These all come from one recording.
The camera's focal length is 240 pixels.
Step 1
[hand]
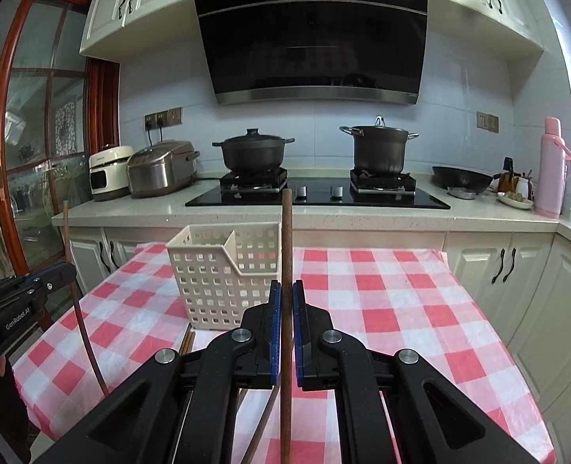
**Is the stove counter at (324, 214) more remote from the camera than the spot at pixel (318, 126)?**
no

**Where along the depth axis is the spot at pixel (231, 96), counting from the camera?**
I'd estimate 94.5cm.

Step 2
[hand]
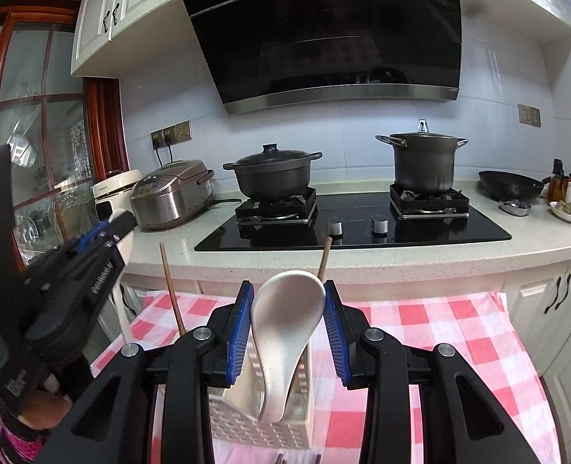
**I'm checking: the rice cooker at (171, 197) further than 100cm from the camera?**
no

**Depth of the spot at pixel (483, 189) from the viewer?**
Depth: 77.4cm.

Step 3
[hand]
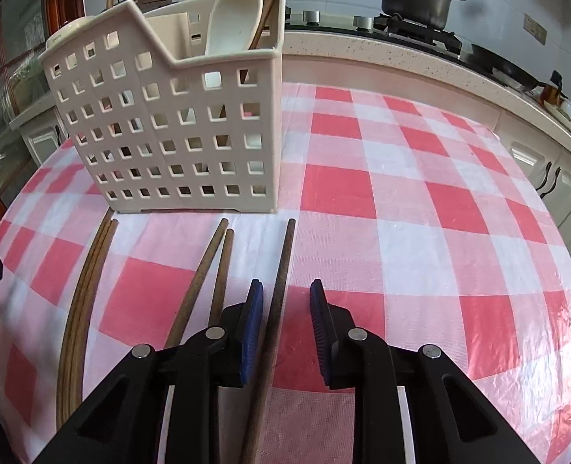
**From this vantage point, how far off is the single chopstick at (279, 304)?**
Roughly 12.9cm.

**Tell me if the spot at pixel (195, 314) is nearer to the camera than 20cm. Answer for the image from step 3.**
yes

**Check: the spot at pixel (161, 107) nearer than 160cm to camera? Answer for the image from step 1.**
yes

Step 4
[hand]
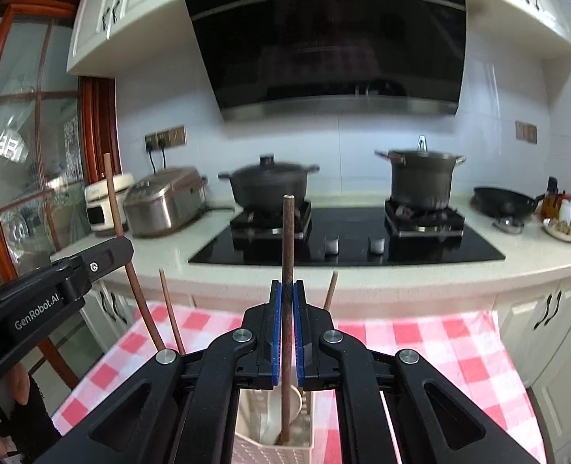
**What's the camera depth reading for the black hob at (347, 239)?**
Maybe 61.8cm.

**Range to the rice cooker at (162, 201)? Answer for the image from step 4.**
Looks like 73.1cm.

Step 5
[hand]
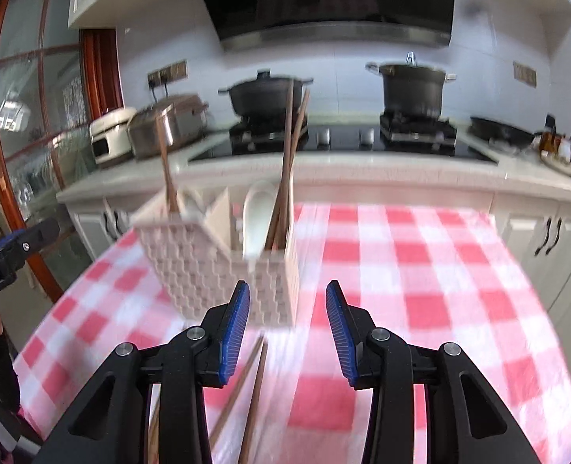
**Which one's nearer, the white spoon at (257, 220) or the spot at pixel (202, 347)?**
The closer one is the spot at pixel (202, 347).

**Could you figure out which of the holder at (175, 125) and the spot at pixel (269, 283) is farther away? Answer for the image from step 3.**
The more distant is the spot at pixel (269, 283).

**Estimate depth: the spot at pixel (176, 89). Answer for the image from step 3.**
It's about 9.8cm away.

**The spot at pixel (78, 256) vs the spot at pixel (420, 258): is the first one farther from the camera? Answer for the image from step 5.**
yes

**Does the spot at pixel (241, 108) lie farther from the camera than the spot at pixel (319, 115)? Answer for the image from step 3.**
no

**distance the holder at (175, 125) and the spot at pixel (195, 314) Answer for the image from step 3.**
About 10.4cm, straight-line.

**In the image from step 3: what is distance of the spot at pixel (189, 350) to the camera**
The spot at pixel (189, 350) sits about 6.8cm away.

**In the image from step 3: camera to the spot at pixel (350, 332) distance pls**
Its depth is about 7.7cm.

